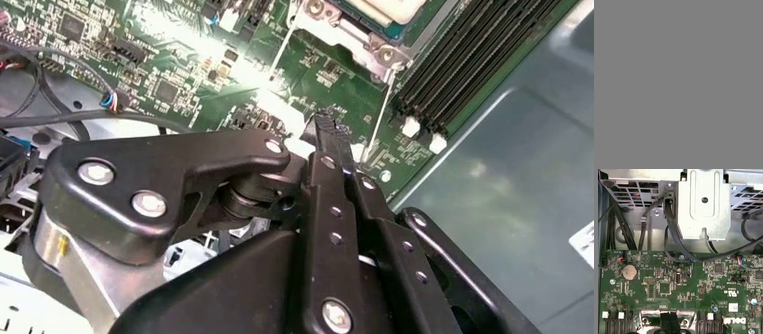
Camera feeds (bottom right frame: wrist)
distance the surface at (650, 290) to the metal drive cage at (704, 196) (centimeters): 14.0
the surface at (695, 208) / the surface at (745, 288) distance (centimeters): 14.9
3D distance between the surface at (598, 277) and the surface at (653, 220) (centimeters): 11.2
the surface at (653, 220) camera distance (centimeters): 24.1
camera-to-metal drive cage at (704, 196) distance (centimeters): 15.2
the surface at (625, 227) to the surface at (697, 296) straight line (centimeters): 14.0
